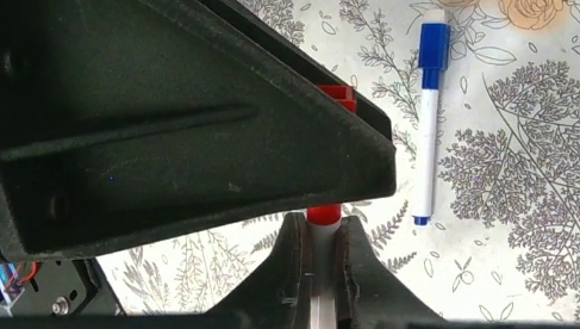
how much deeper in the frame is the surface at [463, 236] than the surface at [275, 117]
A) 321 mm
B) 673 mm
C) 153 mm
C)
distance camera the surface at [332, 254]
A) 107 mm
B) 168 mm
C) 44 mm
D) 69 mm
A)
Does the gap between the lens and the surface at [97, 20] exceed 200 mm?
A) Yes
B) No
B)
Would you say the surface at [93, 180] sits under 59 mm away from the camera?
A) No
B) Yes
A)
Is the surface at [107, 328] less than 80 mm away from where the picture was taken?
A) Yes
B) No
A)
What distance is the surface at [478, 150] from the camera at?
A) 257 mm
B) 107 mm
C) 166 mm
A)
